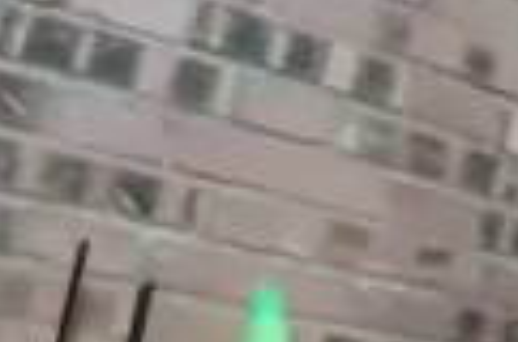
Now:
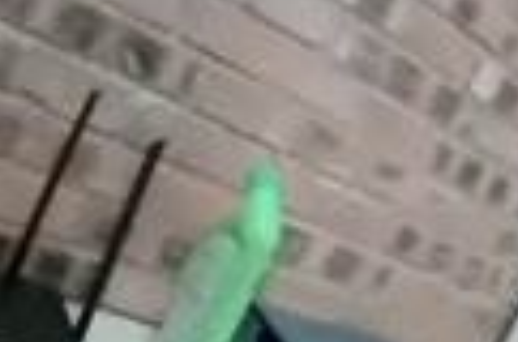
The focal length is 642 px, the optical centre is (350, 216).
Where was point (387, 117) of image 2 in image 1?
[416, 198]
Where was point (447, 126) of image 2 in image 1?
[488, 192]
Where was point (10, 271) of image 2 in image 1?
out of view
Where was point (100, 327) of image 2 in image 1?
out of view
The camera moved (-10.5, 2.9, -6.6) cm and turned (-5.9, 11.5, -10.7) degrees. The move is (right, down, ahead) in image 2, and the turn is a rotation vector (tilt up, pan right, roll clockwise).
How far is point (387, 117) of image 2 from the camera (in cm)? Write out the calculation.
In image 1: (416, 198)
Lens distortion: small
Corrected for the turn = (416, 198) rotated by (5.9, -11.5, 10.7) degrees = (296, 132)
Parallax in x = 296 − 387 = -91 px
Pixels from centre = 296 − 350 = -54 px
Depth = (focal length × move right − pixels from centre × move ahead) ÷ parallax = (642 × (-10.5) − (-54) × (-6.6)) ÷ (-91) = (-6741 − 356.4) ÷ (-91) = -7097.4 ÷ (-91) = 78.0 cm
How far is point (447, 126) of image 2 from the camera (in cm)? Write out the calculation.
In image 1: (488, 192)
Lens distortion: small
Corrected for the turn = (488, 192) rotated by (5.9, -11.5, 10.7) degrees = (366, 141)
Parallax in x = 366 − 447 = -81 px
Pixels from centre = 366 − 350 = 16 px
Depth = (focal length × move right − pixels from centre × move ahead) ÷ parallax = (642 × (-10.5) − 16 × (-6.6)) ÷ (-81) = (-6741 − (-105.6)) ÷ (-81) = -6635.4 ÷ (-81) = 81.9 cm
